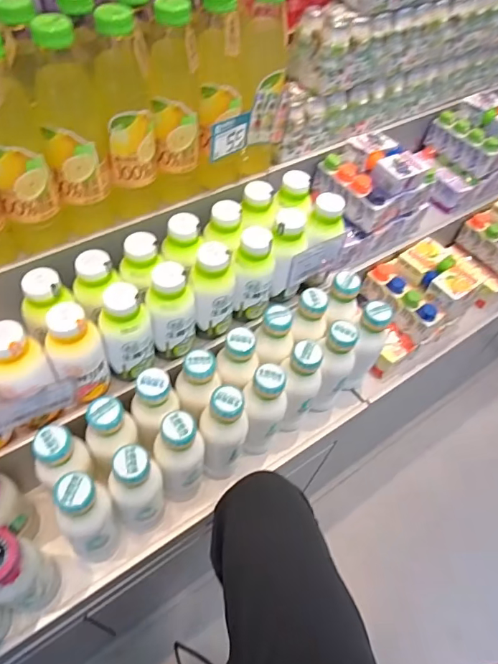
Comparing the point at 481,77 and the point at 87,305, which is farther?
the point at 481,77

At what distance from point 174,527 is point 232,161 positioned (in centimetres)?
52.2

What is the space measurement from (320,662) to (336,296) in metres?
0.452

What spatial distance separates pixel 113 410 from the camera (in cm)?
51.9

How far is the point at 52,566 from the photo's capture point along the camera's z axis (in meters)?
0.537

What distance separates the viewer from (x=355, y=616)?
0.515 meters

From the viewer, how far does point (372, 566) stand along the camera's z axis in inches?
51.10

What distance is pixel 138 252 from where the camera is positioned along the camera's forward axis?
0.563 metres

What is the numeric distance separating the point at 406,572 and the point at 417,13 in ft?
4.211

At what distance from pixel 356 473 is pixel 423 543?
25.1cm

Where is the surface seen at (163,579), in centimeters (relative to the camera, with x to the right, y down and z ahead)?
(-18.9, 54.4, 101.7)

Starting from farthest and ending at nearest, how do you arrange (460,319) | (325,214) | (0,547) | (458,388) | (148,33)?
(458,388) > (460,319) > (325,214) > (148,33) > (0,547)

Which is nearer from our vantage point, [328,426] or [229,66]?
[229,66]

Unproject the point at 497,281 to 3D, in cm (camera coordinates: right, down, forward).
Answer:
(47.9, -10.0, 91.6)

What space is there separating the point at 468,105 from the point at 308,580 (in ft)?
2.855

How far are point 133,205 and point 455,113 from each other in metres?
0.658

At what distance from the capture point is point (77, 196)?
0.544 metres

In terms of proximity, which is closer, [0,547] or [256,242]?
[0,547]

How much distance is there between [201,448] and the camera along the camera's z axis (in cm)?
56.4

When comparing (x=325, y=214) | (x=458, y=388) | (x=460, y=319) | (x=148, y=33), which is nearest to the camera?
(x=148, y=33)

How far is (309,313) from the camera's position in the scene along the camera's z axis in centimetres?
66.9

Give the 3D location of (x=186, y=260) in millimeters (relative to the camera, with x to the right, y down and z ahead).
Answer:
(-84, -97, 613)

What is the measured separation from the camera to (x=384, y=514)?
1344mm
